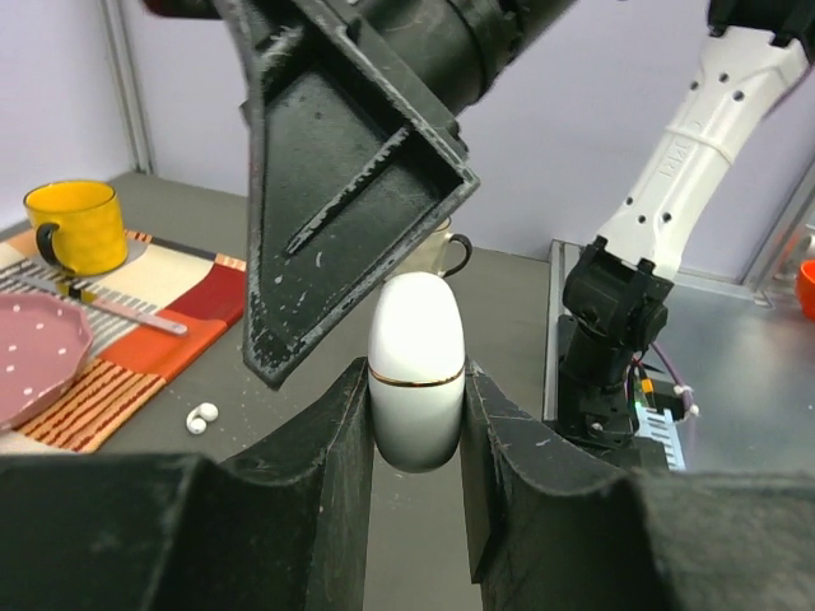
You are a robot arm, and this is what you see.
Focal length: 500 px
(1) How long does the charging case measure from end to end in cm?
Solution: 4.9
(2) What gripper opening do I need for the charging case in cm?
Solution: 2.2
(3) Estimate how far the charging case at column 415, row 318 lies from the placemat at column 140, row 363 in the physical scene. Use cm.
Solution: 44.7
